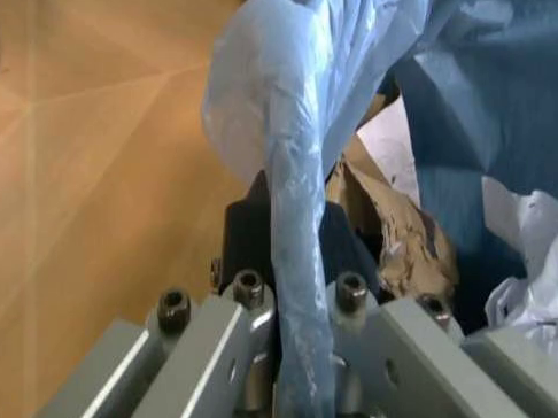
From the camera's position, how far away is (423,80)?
0.19 metres

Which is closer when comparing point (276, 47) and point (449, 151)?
point (276, 47)

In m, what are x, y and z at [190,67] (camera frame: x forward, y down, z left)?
(0.559, -0.164, 0.137)

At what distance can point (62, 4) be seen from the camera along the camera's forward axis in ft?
1.89

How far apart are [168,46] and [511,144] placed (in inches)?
19.77

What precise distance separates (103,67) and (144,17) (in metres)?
0.10

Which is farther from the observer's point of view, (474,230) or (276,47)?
(474,230)

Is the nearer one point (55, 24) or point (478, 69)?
point (478, 69)

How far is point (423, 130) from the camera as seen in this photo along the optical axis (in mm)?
212

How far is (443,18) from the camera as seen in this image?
0.574 ft

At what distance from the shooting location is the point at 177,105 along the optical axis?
0.53m

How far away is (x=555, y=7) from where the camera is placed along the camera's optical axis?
162 mm

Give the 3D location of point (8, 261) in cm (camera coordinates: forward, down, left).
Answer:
(42.3, 4.8, 32.5)

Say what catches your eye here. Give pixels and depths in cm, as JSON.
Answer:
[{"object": "bag", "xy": [285, 146], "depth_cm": 9.6}]

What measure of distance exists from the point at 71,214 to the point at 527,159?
1.525 feet

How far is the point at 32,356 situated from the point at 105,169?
0.620ft

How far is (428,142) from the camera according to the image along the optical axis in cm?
21.7

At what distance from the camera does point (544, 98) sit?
0.18 meters
